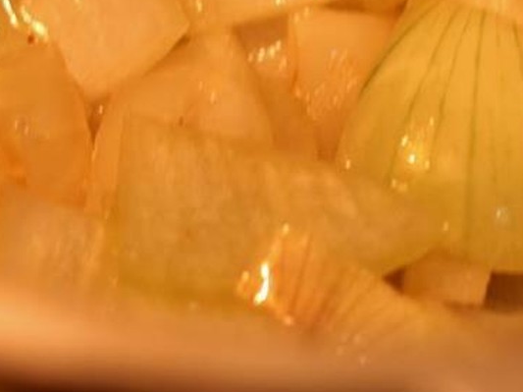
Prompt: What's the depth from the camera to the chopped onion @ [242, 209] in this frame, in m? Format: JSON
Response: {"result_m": 0.203}

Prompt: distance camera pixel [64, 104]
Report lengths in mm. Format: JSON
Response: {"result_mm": 224}

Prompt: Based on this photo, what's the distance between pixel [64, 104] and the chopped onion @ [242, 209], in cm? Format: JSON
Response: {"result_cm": 2.9}

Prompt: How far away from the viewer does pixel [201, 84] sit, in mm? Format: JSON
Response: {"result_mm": 227}

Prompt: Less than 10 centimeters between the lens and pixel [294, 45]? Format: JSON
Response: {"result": false}

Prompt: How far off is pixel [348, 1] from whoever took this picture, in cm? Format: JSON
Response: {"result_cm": 23.7}

